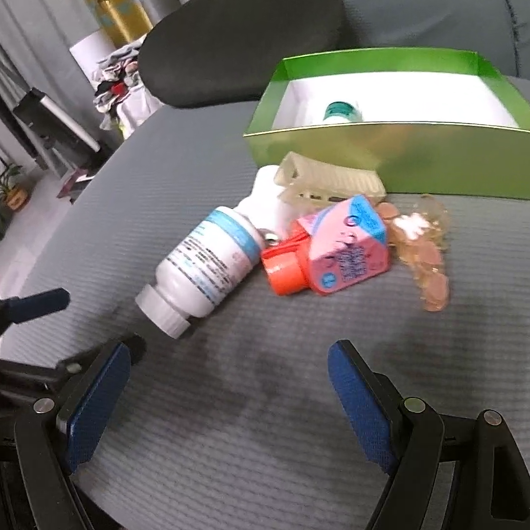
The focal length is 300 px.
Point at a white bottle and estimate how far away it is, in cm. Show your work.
Location: (203, 268)
Endpoints: (197, 226), (245, 275)
Apparent size = √((245 - 197)² + (275 - 226)²) = 69 px
Actual size ≈ 4.8 cm
Depth = focal length × actual size / apparent size = 300 × 4.8 / 69 = 20.9 cm
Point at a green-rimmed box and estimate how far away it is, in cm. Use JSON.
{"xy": [446, 123], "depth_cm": 15.1}
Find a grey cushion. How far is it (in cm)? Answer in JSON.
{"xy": [228, 456], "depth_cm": 15.0}
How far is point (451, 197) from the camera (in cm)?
19.6
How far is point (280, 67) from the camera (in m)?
0.31
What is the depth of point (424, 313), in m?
0.16
